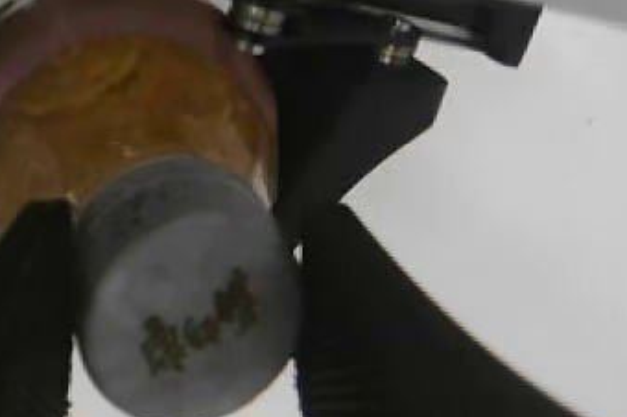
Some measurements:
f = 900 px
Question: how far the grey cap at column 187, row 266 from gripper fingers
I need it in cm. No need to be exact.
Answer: 2 centimetres

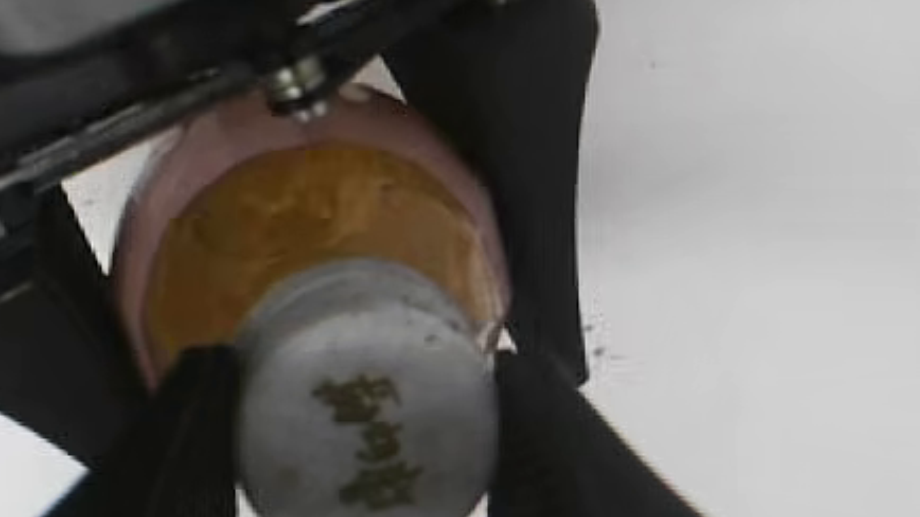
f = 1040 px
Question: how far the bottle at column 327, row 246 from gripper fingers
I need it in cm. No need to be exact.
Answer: 2 centimetres

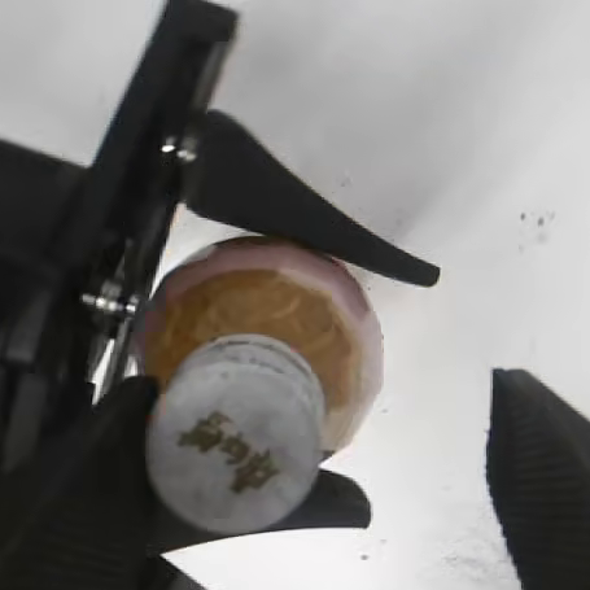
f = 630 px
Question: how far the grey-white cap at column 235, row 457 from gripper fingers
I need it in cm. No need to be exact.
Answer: 3 centimetres

